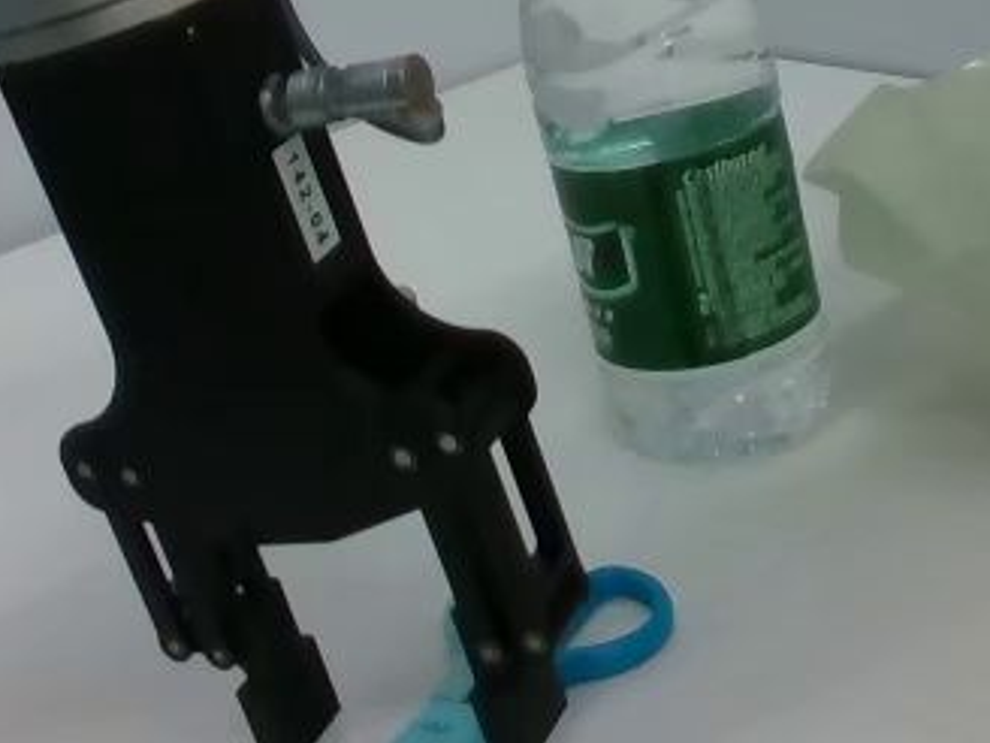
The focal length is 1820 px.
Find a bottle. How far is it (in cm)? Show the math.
Location: (668, 128)
Endpoints: (538, 129), (778, 69)
Apparent size = √((778 - 538)² + (129 - 69)²) = 247 px
True size ≈ 6.0 cm
Depth = focal length · true size / apparent size = 1820 · 6.0 / 247 = 44.2 cm
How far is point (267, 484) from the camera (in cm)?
31.0
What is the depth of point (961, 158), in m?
0.51
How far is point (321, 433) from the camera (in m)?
0.30
